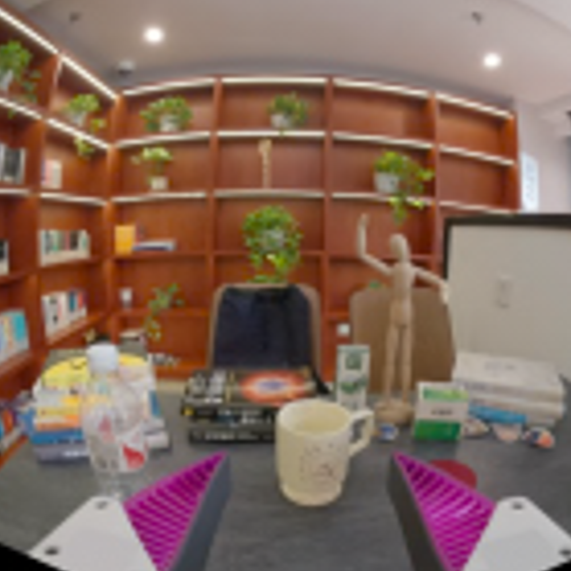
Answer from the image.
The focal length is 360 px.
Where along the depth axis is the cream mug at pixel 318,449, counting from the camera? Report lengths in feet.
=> 1.2
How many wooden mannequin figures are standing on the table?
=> One
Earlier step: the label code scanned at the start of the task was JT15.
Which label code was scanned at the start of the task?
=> JT15
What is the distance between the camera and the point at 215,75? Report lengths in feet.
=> 7.5
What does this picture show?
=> A gripper with two magenta ribbed fingers faces a dark table holding a mug, a bottle, books and a wooden figure, with wooden shelves of plants and books behind.
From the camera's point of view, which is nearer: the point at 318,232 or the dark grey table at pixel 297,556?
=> dark grey table at pixel 297,556
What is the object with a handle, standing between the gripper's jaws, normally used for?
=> It is normally used for holding drinks.
